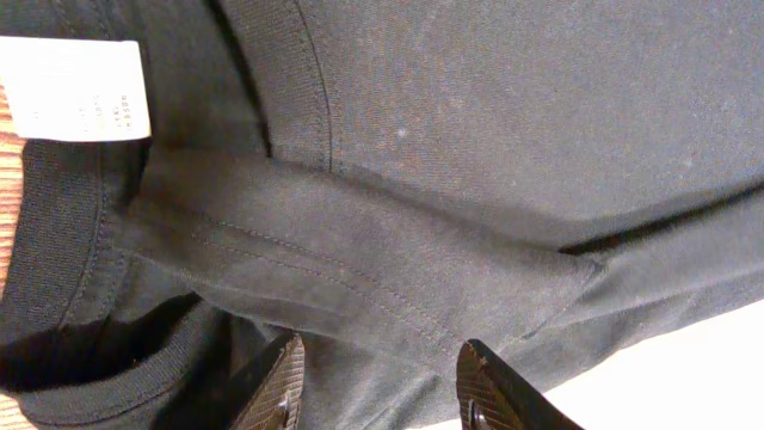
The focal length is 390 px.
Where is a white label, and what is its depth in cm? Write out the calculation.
Pixel: (73, 79)
Endpoints: (75, 41), (75, 140)
Apparent span = 140 - 41 = 99 px
True span ≈ 2.6 cm
Depth = focal length * true span / apparent span = 390 * 2.6 / 99 = 10.2 cm
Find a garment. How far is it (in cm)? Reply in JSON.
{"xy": [503, 196], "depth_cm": 16.0}
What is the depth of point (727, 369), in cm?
28.8
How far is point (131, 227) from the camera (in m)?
0.11
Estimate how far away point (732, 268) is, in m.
0.24
